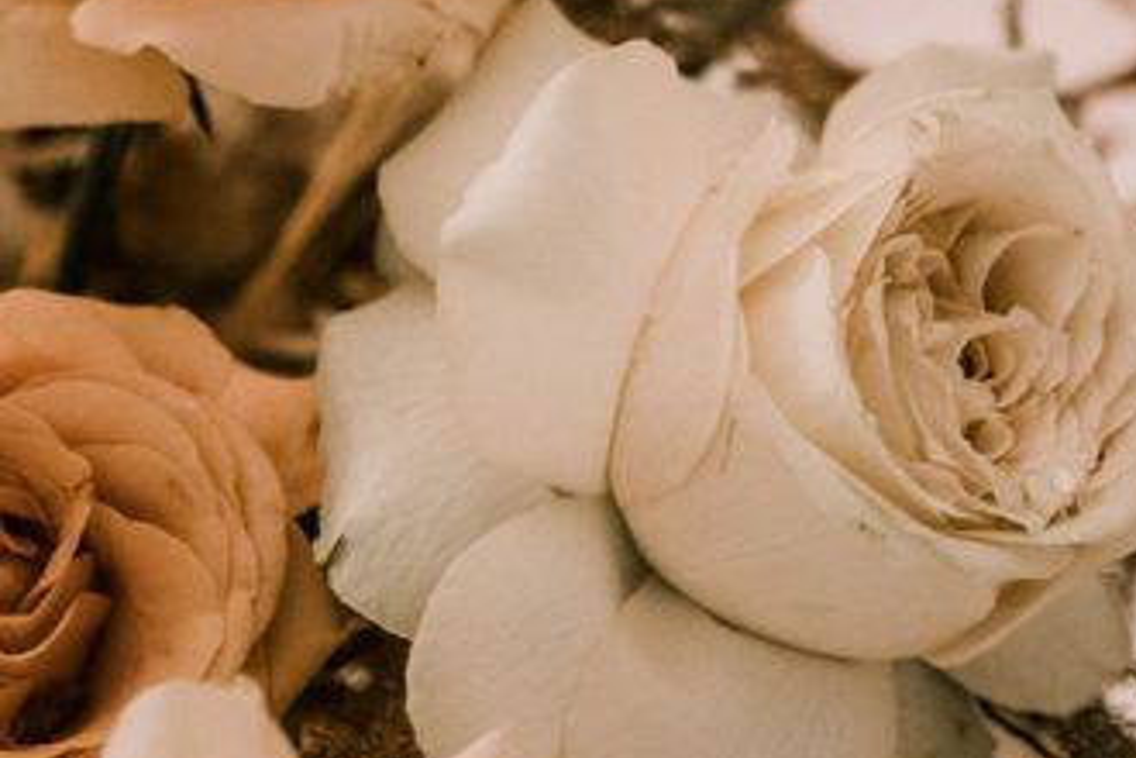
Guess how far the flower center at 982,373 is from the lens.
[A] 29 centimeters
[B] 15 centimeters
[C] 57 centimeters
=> [C]
